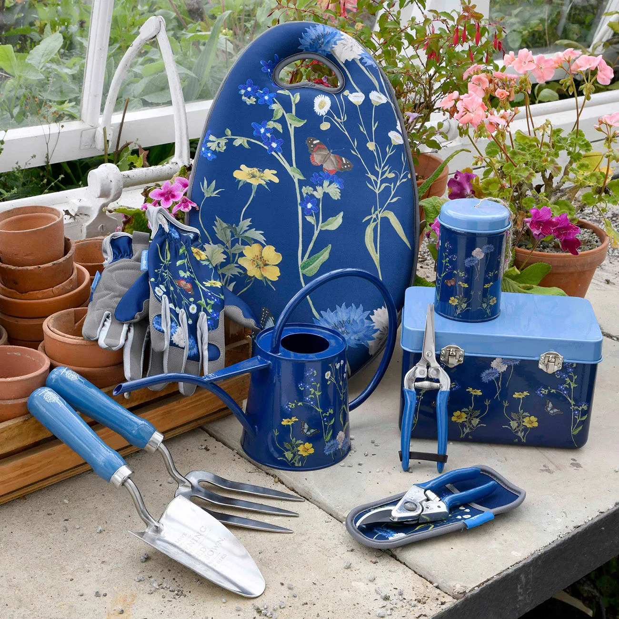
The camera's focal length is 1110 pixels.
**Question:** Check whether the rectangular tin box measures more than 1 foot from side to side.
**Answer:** no

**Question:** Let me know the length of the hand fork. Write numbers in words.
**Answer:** one foot

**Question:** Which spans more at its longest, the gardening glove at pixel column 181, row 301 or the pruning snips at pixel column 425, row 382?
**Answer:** the gardening glove

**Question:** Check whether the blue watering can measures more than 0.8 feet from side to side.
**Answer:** no

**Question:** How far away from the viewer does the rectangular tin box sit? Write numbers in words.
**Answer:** four feet

